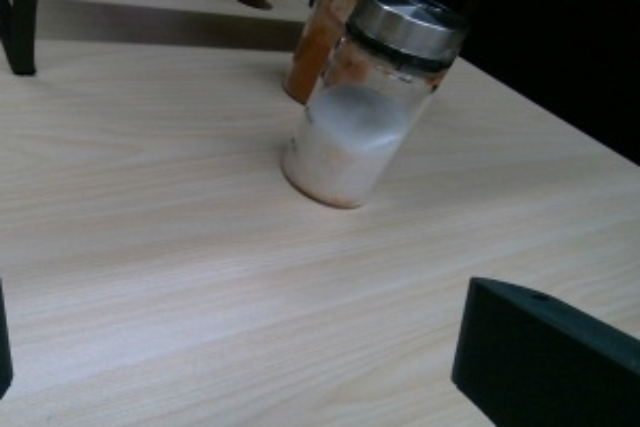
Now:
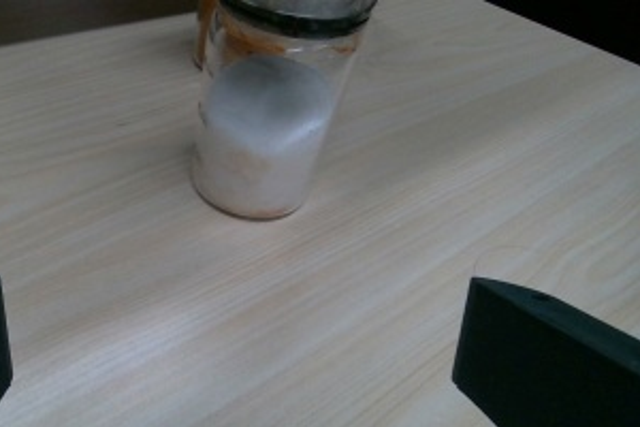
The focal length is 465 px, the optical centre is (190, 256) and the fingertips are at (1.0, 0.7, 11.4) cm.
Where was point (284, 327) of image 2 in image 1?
[344, 279]
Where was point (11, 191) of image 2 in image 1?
[144, 144]
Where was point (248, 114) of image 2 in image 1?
[343, 120]
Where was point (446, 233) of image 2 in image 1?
[474, 248]
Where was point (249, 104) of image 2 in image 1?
[345, 114]
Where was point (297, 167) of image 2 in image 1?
[373, 167]
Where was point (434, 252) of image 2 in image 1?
[463, 258]
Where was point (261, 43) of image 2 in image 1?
[371, 68]
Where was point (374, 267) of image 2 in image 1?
[416, 257]
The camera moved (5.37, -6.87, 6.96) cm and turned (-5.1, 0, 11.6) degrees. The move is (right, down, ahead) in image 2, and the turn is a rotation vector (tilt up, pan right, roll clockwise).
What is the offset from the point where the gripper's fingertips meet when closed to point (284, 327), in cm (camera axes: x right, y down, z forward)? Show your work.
Same point in image 1: (344, 279)
Lens distortion: small
Without the rotation = (344, 279) rotated by (5.1, 0, -11.6) degrees = (342, 206)
Shift in y = 206 - 327 = -121 px
Pixels from centre = 206 - 256 = -50 px
Depth = (focal length * move down - pixels from centre * move ahead) / shift = (465 * (-6.87) - (-50) * 6.96) / (-121) = (-3194.55 - (-348)) / (-121) = -2846.55 / (-121) = 23.5 cm
Right of the camera = (x - centre x) * depth / focal length = (284 - 190) * 23.5 / 465 = 4.8 cm
Down from the camera = (y - centre y) * depth / focal length = (327 - 256) * 23.5 / 465 = 3.6 cm
Offset = (right, down, depth) - fingertips = (4.8, 3.6, 23.5) - (1.0, 0.7, 11.4) = (3.8, 2.9, 12.1) cm
Would the fingertips close on that exact spot? no
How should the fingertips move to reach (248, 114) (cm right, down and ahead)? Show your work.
Same point in image 1: (343, 120)
Lens distortion: small
Without the rotation = (343, 120) rotated by (5.1, 0, -11.6) degrees = (312, 45)
Shift in y = 45 - 114 = -69 px
Pixels from centre = 45 - 256 = -211 px
Depth = (focal length * move down - pixels from centre * move ahead) / shift = (465 * (-6.87) - (-211) * 6.96) / (-69) = (-3194.55 - (-1468.56)) / (-69) = -1725.99 / (-69) = 25.0 cm
Right of the camera = (x - centre x) * depth / focal length = (248 - 190) * 25.0 / 465 = 3.1 cm
Down from the camera = (y - centre y) * depth / focal length = (114 - 256) * 25.0 / 465 = -7.6 cm
Offset = (right, down, depth) - fingertips = (3.1, -7.6, 25.0) - (1.0, 0.7, 11.4) = (2.1, -8.3, 13.6) cm
Would the fingertips close on that exact spot? no
